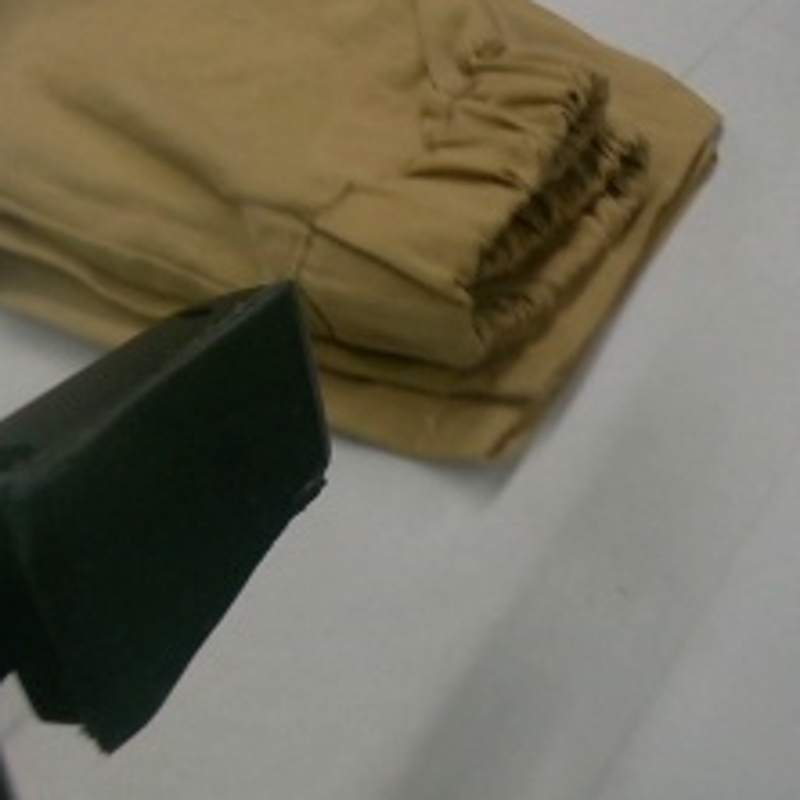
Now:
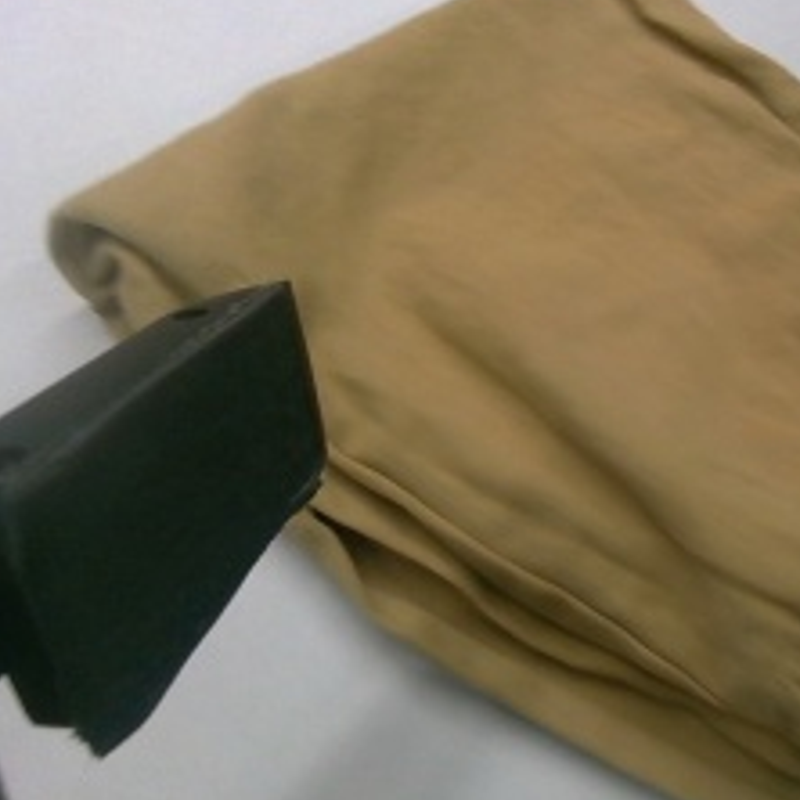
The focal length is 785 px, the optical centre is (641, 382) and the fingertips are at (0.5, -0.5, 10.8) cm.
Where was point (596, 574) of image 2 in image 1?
[170, 235]
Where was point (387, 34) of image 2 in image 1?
out of view
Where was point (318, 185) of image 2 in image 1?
out of view
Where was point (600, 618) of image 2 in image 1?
[175, 269]
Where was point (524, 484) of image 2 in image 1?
[116, 185]
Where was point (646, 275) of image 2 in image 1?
[259, 52]
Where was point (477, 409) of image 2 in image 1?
[83, 142]
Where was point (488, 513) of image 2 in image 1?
[84, 208]
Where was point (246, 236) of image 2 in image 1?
out of view
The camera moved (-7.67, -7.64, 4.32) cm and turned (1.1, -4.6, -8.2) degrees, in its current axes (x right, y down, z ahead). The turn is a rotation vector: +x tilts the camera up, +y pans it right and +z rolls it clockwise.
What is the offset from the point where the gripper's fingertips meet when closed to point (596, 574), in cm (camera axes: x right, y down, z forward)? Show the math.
Match in image 1: (170, 235)
Lens distortion: small
Corrected for the turn = (170, 235) rotated by (-1.1, 4.6, 8.2) degrees = (276, 198)
Shift in y = 198 − 574 = -376 px
Pixels from centre = 198 − 382 = -184 px
Depth = (focal length × move down − pixels from centre × move ahead) ÷ shift = (785 × (-7.64) − (-184) × 4.32) ÷ (-376) = (-5997.4 − (-794.88)) ÷ (-376) = -5202.52 ÷ (-376) = 13.8 cm
Right of the camera = (x − centre x) × depth ÷ focal length = (596 − 641) × 13.8 ÷ 785 = -0.8 cm
Down from the camera = (y − centre y) × depth ÷ focal length = (574 − 382) × 13.8 ÷ 785 = 3.4 cm
Offset = (right, down, depth) − fingertips = (-0.8, 3.4, 13.8) − (0.5, -0.5, 10.8) = (-1.3, 3.9, 3.0) cm
Between the fingers? no
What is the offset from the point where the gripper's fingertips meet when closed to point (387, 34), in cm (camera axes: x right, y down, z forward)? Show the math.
Match in image 1: out of view, so can't triangulate
Estimated depth ≈ 20.6 cm
Right of the camera = (x − centre x) × depth ÷ focal length = (387 − 641) × 20.6 ÷ 785 = -6.7 cm
Down from the camera = (y − centre y) × depth ÷ focal length = (34 − 382) × 20.6 ÷ 785 = -9.1 cm
Offset = (right, down, depth) − fingertips = (-6.7, -9.1, 20.6) − (0.5, -0.5, 10.8) = (-7.2, -8.6, 9.8) cm
Between the fingers? no
